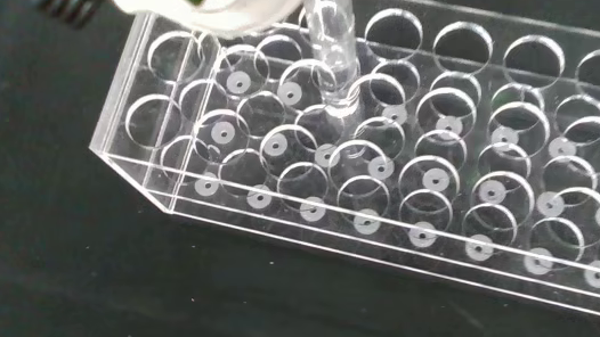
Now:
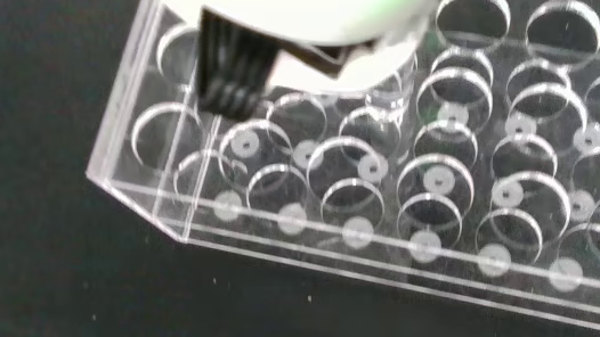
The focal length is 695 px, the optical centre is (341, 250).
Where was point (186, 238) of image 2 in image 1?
[172, 210]
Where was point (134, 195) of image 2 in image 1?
[127, 168]
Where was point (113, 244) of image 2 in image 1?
[111, 214]
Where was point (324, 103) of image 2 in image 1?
[290, 102]
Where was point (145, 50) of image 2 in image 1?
[138, 52]
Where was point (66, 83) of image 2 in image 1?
[77, 81]
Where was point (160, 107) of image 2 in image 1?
[150, 97]
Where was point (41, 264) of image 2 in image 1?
[51, 229]
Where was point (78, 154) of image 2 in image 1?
[85, 139]
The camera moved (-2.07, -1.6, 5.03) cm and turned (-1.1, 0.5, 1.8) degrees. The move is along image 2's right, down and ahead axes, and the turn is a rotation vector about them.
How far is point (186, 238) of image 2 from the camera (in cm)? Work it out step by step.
Same point in image 1: (172, 210)
Lens distortion: small
Without the rotation = (172, 210) rotated by (1.1, -0.5, -1.8) degrees = (164, 202)
Disparity in y = 202 − 238 = -36 px
Pixels from centre = 202 − 250 = -48 px
Depth = (focal length × move down − pixels from centre × move ahead) / disparity = (695 × (-1.6) − (-48) × 5.03) / (-36) = (-1112 − (-241.44)) / (-36) = -870.56 / (-36) = 24.2 cm
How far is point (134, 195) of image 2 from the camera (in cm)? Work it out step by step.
Same point in image 1: (127, 168)
Lens distortion: small
Without the rotation = (127, 168) rotated by (1.1, -0.5, -1.8) degrees = (117, 161)
Disparity in y = 161 − 195 = -34 px
Pixels from centre = 161 − 250 = -89 px
Depth = (focal length × move down − pixels from centre × move ahead) / disparity = (695 × (-1.6) − (-89) × 5.03) / (-34) = (-1112 − (-447.67)) / (-34) = -664.33 / (-34) = 19.5 cm
